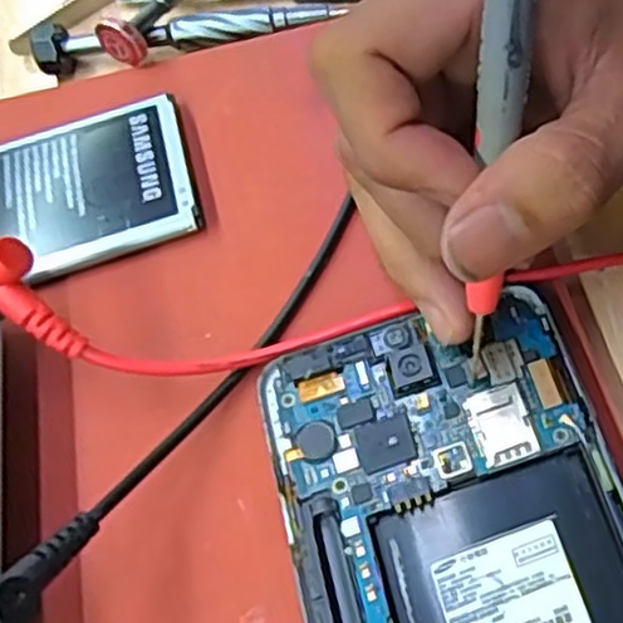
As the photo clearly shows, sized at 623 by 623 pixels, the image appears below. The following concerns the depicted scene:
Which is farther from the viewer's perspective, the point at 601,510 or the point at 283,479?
the point at 283,479

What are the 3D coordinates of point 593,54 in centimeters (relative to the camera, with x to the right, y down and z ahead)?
(6.4, -5.9, 18.0)

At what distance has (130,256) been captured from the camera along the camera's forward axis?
0.256m

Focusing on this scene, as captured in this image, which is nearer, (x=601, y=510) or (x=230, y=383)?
(x=601, y=510)

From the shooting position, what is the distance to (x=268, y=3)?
0.959 feet

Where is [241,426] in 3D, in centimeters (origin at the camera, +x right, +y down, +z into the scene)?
(-1.6, 2.8, 22.4)

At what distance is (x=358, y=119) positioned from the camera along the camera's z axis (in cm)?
17.1

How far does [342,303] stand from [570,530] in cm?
8.4

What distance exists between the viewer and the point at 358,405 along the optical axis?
21.5cm

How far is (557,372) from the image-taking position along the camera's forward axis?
20.7cm

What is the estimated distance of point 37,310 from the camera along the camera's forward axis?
0.217 m

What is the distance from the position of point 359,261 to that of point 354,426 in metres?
0.049

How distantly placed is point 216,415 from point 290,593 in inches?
1.88

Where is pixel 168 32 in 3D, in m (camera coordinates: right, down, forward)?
(-0.046, -0.095, 0.292)

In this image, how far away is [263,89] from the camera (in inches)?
10.88

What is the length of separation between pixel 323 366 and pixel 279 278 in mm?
32

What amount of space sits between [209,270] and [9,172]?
7.1 centimetres

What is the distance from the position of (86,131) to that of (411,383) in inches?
5.24

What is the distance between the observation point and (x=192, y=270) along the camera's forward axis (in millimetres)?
251

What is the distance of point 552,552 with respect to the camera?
19.3 cm

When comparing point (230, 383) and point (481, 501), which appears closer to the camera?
point (481, 501)
